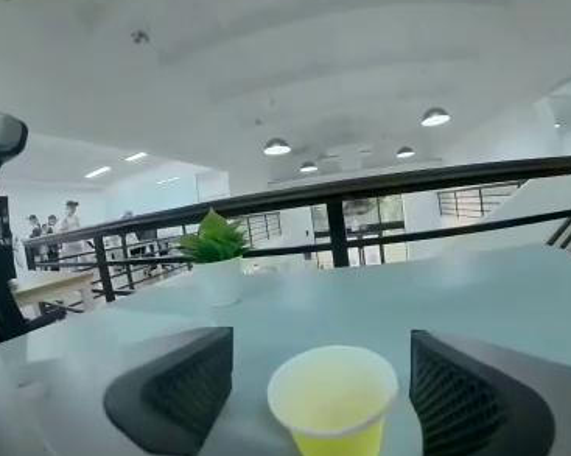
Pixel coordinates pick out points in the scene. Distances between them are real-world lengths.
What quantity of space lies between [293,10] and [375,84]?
263.5cm

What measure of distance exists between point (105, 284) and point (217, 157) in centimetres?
510.0

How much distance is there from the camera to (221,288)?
0.489 m

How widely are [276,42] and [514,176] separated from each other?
12.886 ft

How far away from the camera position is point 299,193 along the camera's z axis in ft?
2.834

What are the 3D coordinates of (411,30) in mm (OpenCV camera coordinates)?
(1935, -3210, 2732)

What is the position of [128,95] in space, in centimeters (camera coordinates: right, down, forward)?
(-279.7, -223.4, 344.0)

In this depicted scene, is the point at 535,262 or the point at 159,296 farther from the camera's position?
the point at 159,296

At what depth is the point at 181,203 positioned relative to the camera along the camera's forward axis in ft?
20.961

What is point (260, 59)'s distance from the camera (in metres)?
3.605

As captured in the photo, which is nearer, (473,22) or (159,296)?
(159,296)

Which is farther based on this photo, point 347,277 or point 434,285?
point 347,277

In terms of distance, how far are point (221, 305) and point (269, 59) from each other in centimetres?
442.7

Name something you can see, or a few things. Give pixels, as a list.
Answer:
- yellow cup (336, 413)

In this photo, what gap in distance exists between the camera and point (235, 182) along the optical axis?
21.462 feet

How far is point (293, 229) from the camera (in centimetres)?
882.2

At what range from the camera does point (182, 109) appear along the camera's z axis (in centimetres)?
462.6

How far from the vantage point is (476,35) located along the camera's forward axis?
8.097ft
